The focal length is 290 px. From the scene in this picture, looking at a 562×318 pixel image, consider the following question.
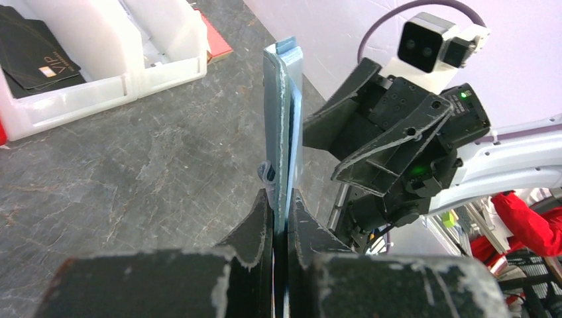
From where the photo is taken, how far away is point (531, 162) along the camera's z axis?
0.383 m

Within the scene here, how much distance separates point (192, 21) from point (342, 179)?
290 millimetres

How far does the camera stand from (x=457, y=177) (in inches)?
15.27

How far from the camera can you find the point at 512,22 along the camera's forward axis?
1.814 feet

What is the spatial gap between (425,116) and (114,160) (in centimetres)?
29.5

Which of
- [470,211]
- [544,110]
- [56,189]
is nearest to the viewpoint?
[56,189]

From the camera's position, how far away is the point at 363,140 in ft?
0.916

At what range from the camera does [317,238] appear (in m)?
0.083

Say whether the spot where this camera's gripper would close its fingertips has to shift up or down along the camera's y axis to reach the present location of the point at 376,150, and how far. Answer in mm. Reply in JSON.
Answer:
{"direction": "up", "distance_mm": 26}

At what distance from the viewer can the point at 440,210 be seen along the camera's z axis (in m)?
0.459

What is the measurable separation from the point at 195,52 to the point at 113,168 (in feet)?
0.619

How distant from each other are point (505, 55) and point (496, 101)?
3.78 inches

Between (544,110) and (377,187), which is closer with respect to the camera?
(377,187)

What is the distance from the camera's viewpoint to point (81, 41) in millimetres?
293

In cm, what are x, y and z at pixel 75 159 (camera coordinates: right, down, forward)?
(-19.6, 0.0, 26.4)

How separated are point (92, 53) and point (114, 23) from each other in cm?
4.9

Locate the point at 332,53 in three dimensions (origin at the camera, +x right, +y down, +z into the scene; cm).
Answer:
(11.4, -26.0, 70.1)

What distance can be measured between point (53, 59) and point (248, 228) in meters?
0.318

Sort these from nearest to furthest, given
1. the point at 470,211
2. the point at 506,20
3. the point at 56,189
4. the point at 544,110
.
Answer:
the point at 56,189, the point at 506,20, the point at 544,110, the point at 470,211

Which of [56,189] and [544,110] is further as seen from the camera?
[544,110]

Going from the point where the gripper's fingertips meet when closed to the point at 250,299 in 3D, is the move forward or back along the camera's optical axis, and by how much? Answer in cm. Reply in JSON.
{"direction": "back", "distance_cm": 9.9}

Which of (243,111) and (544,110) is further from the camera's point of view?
(544,110)

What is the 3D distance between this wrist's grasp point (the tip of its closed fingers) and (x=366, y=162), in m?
0.109

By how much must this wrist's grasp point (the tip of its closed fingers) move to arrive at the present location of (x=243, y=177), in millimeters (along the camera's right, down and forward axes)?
(-57, 6, 254)

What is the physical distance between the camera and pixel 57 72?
0.282 meters

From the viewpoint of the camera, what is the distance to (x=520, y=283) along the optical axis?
3005 mm

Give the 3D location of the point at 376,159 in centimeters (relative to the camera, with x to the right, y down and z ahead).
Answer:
(7.6, 0.0, 24.0)
